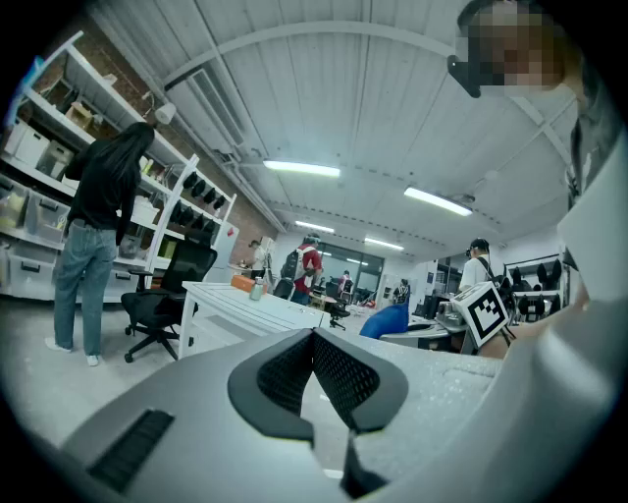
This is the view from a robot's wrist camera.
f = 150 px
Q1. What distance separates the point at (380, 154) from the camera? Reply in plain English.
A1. In this image, the depth of the point at (380, 154) is roughly 1.862 m.

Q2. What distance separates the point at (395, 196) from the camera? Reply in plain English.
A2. In this image, the depth of the point at (395, 196) is roughly 2.631 m.

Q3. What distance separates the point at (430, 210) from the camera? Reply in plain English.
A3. In this image, the depth of the point at (430, 210) is roughly 2.593 m.

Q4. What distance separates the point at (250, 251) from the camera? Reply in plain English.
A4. In this image, the depth of the point at (250, 251) is roughly 4.651 m.

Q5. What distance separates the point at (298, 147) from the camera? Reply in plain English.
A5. In this image, the depth of the point at (298, 147) is roughly 2.148 m.

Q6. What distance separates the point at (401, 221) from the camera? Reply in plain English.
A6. In this image, the depth of the point at (401, 221) is roughly 3.381 m.

